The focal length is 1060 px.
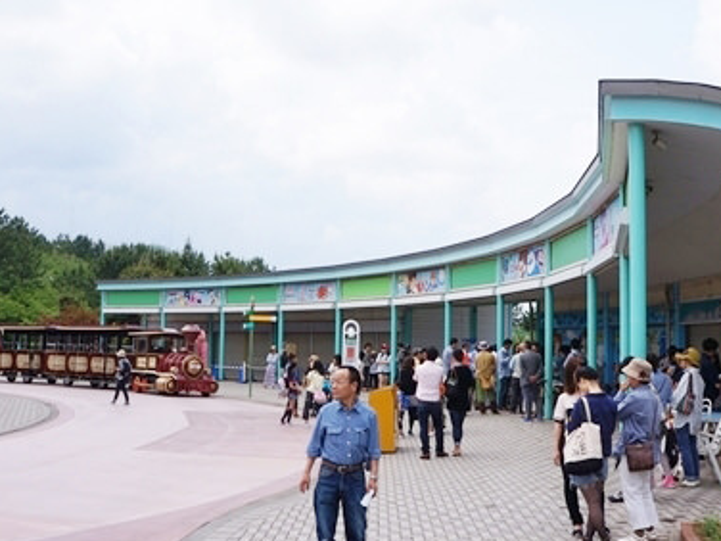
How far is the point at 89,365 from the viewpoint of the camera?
3742 cm

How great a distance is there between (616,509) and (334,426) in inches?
175

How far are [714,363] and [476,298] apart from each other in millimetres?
13388

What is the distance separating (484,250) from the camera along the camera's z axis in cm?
2699

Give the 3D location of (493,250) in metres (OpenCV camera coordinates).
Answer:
(3.34, -0.50, 26.41)

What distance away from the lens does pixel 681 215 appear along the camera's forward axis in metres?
17.4

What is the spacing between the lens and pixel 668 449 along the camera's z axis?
12.4 metres

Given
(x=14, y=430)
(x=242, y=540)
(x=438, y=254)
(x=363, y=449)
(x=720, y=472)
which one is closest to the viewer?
(x=363, y=449)

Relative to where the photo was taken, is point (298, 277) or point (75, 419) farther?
point (298, 277)

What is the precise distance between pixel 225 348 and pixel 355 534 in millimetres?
38046

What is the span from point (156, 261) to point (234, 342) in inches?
1332

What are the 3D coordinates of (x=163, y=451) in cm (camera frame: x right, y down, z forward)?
(-304, 280, 1646)

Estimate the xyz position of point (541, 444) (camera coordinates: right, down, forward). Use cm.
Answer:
(295, 283, 1724)

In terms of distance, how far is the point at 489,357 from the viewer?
2423cm

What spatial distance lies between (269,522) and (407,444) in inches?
322

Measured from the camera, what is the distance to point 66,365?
38466 millimetres

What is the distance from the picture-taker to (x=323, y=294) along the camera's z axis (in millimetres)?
37325

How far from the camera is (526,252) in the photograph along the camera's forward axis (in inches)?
963

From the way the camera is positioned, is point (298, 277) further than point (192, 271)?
No

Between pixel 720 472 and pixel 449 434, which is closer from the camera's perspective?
pixel 720 472

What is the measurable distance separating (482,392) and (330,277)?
1281 centimetres

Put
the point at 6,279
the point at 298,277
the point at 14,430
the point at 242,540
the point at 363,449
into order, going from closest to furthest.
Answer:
1. the point at 363,449
2. the point at 242,540
3. the point at 14,430
4. the point at 298,277
5. the point at 6,279

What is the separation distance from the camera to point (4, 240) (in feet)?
259
